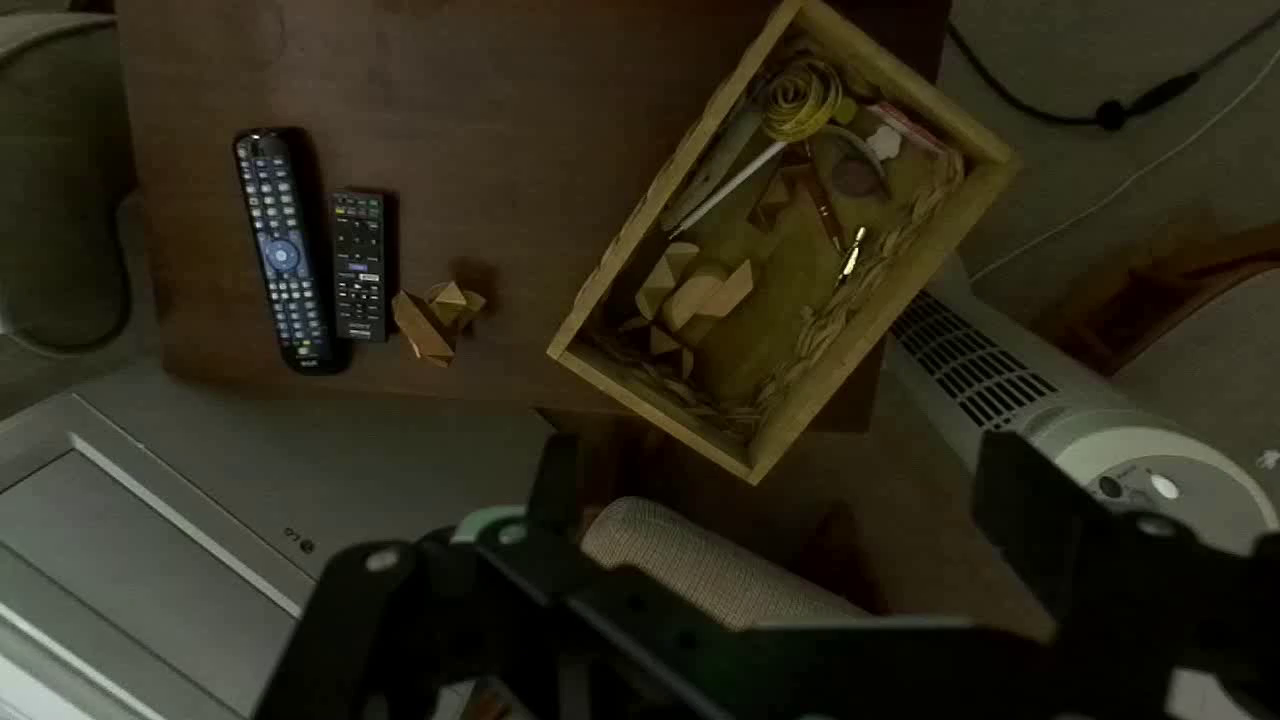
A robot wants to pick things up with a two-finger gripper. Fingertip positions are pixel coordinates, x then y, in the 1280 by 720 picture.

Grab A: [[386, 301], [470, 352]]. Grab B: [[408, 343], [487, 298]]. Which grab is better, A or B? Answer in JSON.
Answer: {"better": "B", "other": "blocked"}

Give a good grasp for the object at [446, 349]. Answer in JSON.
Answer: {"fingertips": [[425, 370], [431, 281]]}

